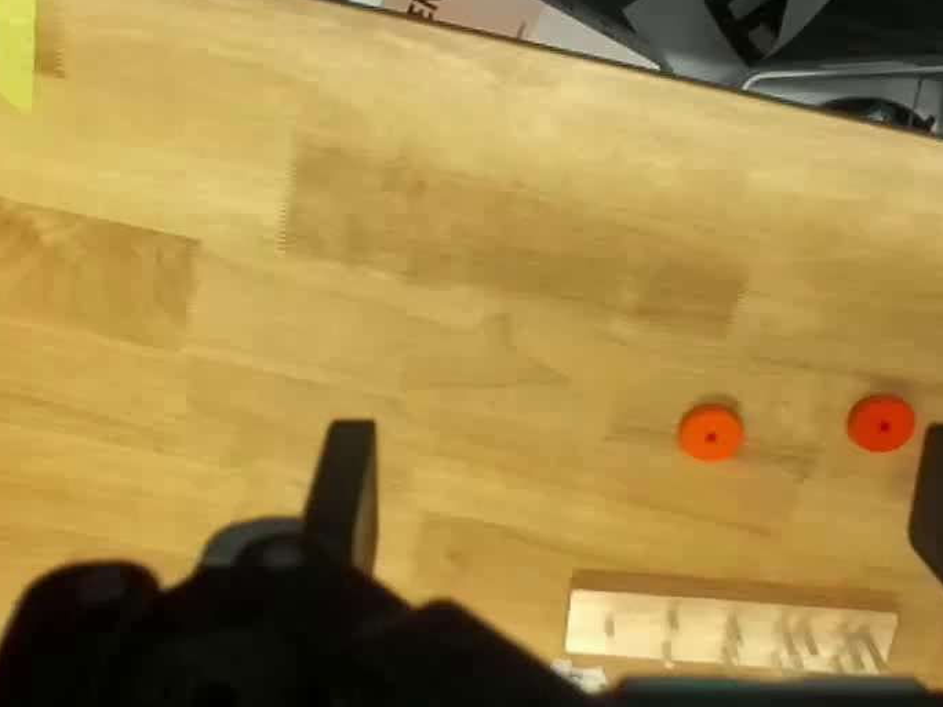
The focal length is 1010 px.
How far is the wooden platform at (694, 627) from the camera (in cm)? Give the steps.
Physical span ≈ 21.8 cm
Edge pixels: (565, 621), (894, 638)
Span in pixels = sqrt((894 - 565)^2 + (638 - 621)^2) = 329 px
Distance = focal length * physical span / span in pixels = 1010 * 21.8 / 329 = 66.9 cm
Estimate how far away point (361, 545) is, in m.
0.131
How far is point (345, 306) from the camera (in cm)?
61.5
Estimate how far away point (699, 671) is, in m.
0.706
